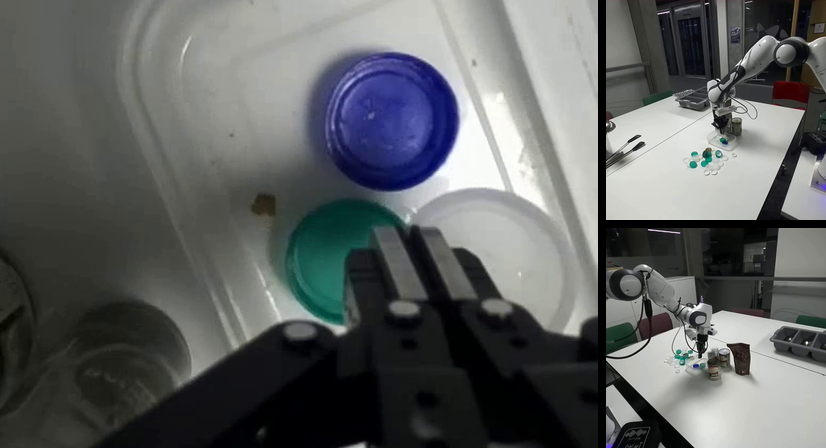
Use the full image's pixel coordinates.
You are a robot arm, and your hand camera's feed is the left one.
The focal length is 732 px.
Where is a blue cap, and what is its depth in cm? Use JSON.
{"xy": [390, 123], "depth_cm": 22.0}
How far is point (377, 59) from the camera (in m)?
0.219
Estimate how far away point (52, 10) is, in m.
0.223
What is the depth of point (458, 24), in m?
0.223
